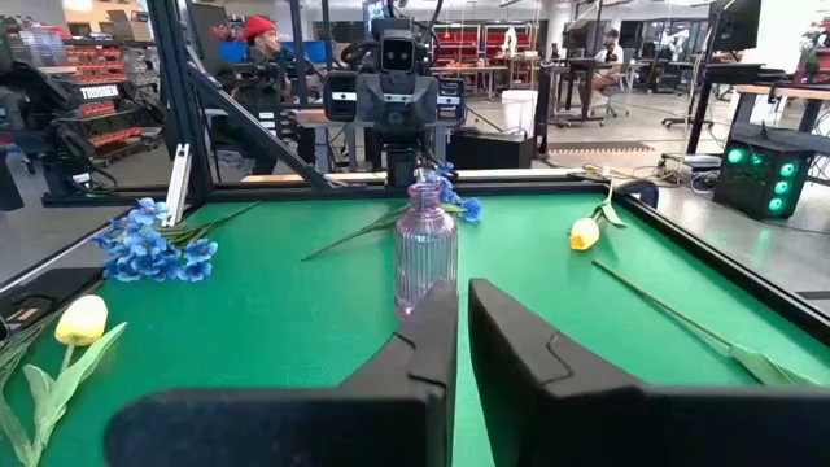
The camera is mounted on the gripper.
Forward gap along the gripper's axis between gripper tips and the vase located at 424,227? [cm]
25.7 centimetres

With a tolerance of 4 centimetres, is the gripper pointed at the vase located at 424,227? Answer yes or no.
no

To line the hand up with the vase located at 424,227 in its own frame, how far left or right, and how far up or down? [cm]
left 0.3 centimetres; down 7.1 centimetres

